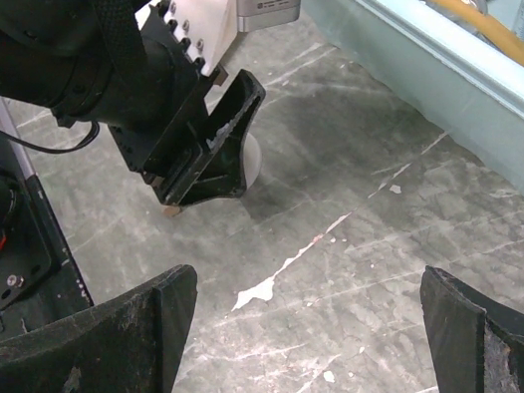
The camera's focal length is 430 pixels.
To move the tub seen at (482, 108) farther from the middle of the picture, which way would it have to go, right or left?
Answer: right
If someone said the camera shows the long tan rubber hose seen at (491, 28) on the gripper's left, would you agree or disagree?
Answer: disagree
